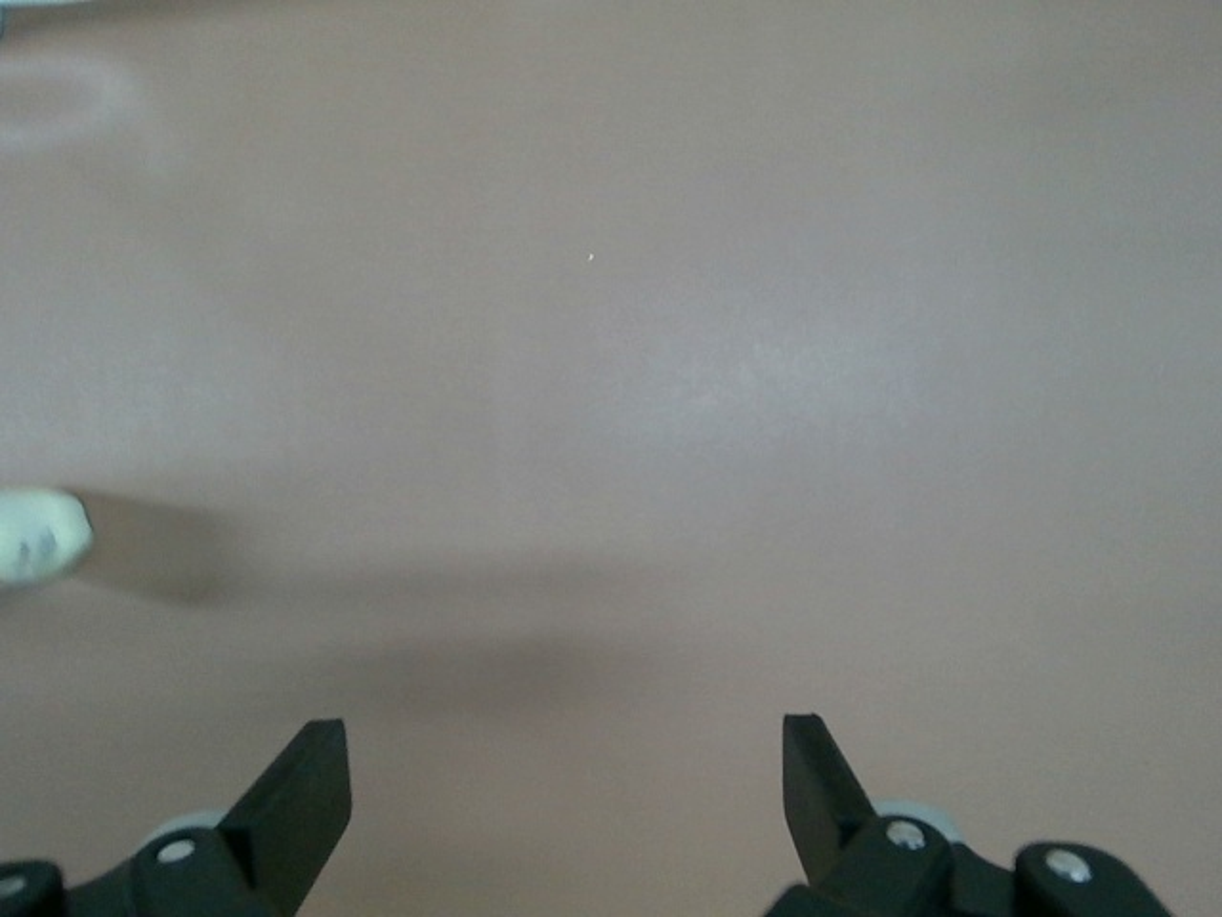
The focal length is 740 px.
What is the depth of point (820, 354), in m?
0.584
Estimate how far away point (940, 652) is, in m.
0.580
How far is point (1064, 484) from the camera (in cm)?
57.6
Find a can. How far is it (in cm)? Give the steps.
Pixel: (41, 537)
Edges: (46, 490), (46, 581)
Size in pixels = 581 - 490 = 91 px
True size ≈ 7.2 cm
Depth = focal length * true size / size in pixels = 740 * 7.2 / 91 = 58.5 cm
